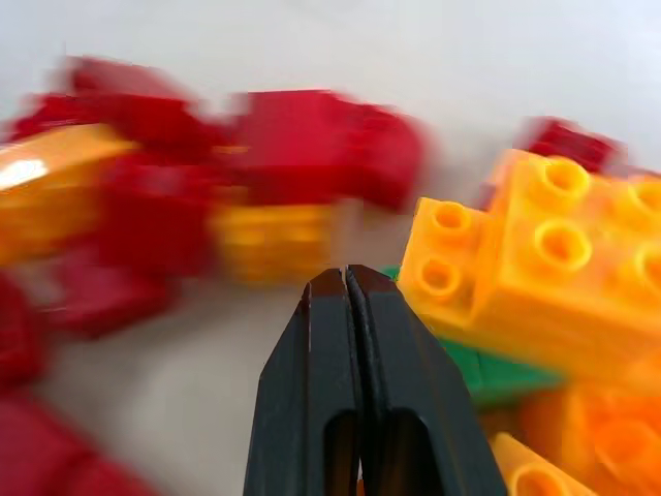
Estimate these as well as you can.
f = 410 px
> With the yellow brick near [536, 258] as zero, what's the depth of the surface at [38, 248]?
The surface at [38, 248] is farther by 0.049 metres.
> What distance separates the surface at [596, 326] from the camera?
Close to 0.079 metres.
> Checking: how far is the surface at [209, 207] from my camera right now?
The depth is 0.116 metres.
> Checking: how far is the yellow brick near [536, 258] from the surface at [209, 207]?
Just about 0.084 metres.
> Who's farther from the camera here, the surface at [553, 354] or the surface at [26, 374]?
The surface at [26, 374], by depth.
